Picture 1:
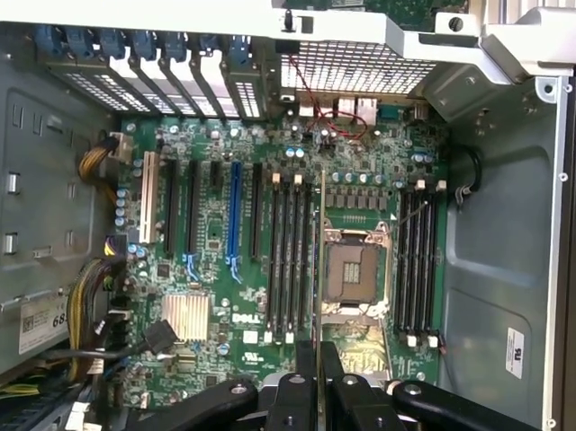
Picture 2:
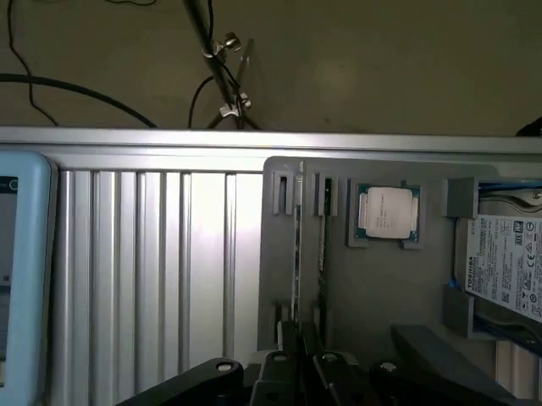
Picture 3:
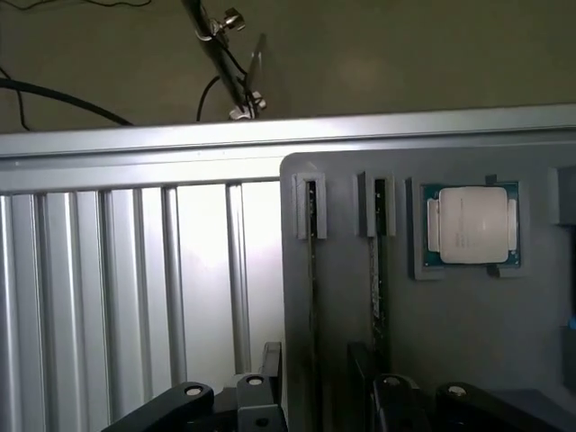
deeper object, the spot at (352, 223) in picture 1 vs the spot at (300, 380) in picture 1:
the spot at (352, 223) in picture 1
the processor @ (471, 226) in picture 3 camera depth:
19.2 cm
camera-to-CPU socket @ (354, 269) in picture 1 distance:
34.6 cm
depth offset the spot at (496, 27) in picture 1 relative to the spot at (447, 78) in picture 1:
-5.6 cm
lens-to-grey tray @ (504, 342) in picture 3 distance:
20.6 cm
